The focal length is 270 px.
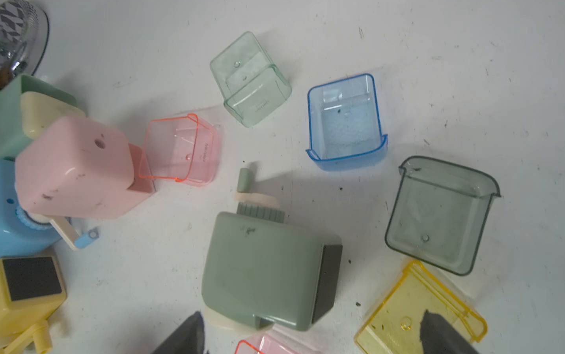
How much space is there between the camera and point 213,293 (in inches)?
6.39

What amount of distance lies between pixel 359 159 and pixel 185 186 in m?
0.16

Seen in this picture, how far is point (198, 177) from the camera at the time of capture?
24.5cm

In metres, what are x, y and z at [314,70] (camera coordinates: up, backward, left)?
(0.088, -0.231, -0.029)

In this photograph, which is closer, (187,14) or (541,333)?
(541,333)

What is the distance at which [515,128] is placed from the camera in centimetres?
17.1

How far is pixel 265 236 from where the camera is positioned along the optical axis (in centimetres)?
15.8

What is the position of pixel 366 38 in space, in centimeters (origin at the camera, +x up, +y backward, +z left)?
(11.0, -22.0, -7.2)

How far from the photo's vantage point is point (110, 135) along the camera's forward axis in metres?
0.23

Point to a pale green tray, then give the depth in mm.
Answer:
(250, 80), 212 mm

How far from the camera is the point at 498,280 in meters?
0.16

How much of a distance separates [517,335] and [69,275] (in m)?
0.37

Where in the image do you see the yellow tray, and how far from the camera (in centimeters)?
(393, 324), 17.2 centimeters

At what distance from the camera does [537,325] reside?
149 mm

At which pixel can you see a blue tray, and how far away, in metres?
(346, 123), 0.208 metres

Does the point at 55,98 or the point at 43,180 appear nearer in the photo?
the point at 43,180

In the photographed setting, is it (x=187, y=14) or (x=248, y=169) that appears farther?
(x=187, y=14)

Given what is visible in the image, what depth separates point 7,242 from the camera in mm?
254

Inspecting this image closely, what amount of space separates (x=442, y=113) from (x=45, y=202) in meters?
0.30

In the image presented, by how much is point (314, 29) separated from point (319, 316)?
219mm

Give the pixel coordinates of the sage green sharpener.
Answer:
[262, 270]

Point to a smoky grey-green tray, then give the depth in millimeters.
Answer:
(438, 212), 174 millimeters
